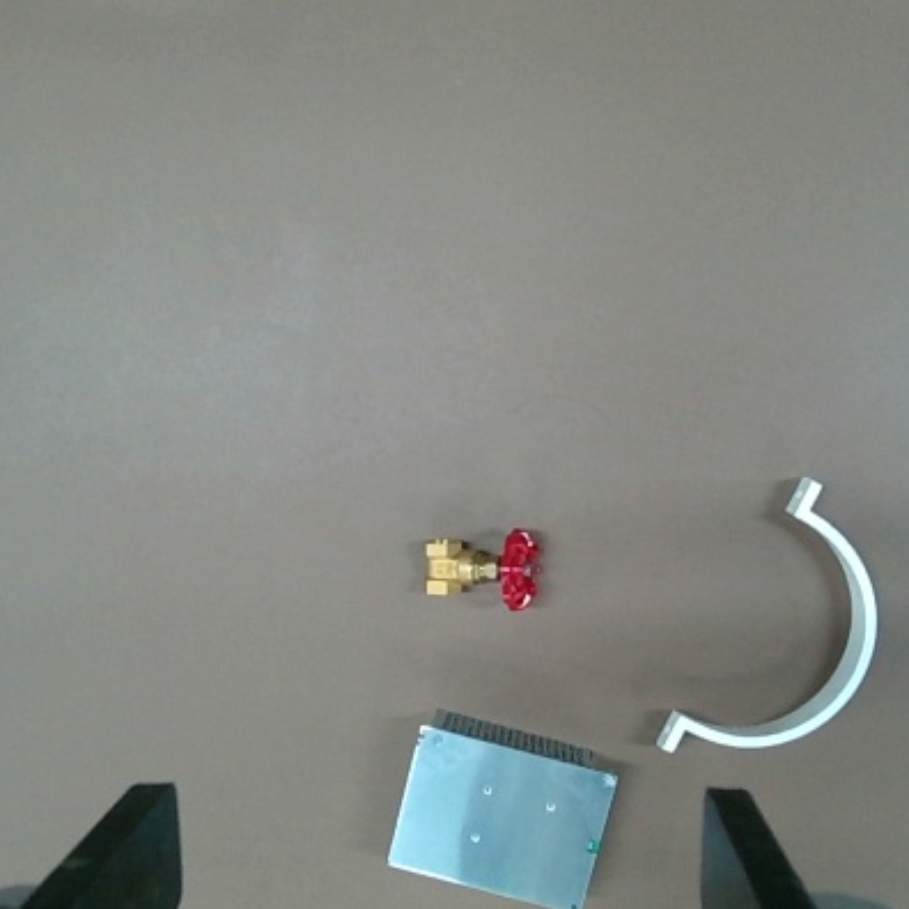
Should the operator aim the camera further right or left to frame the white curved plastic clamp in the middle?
Right.

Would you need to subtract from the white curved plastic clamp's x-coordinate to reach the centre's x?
Yes.

